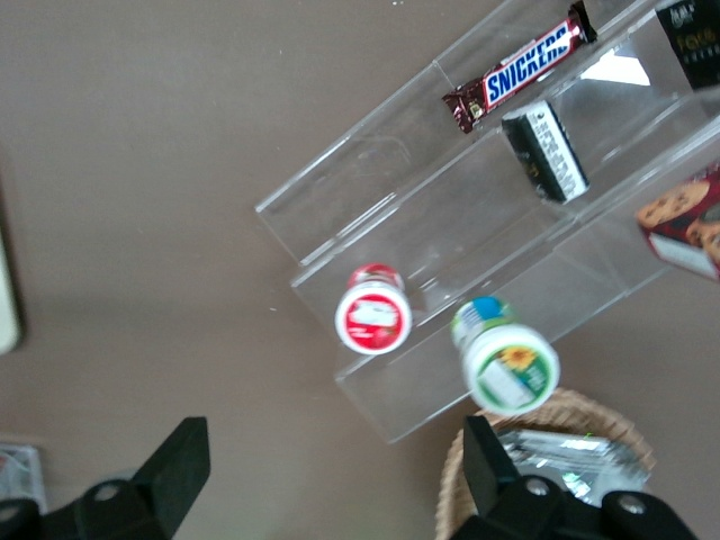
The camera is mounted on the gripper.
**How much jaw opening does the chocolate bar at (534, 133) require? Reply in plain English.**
The chocolate bar at (534, 133) is approximately 3.6 centimeters in width.

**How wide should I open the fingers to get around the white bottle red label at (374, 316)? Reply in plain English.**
To fit around the white bottle red label at (374, 316), the fingers should spread 5.2 centimeters.

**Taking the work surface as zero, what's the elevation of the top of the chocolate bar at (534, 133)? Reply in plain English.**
Measured up from the work surface, the highest point of the chocolate bar at (534, 133) is at 14.3 centimeters.

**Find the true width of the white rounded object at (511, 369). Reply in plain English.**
The span of the white rounded object at (511, 369) from edge to edge is 5.6 centimeters.

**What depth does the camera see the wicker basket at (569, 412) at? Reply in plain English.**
From where the picture was taken, the wicker basket at (569, 412) is about 48.9 centimeters away.

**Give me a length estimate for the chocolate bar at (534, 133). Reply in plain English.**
The maximum extent of the chocolate bar at (534, 133) is roughly 7.8 centimeters.

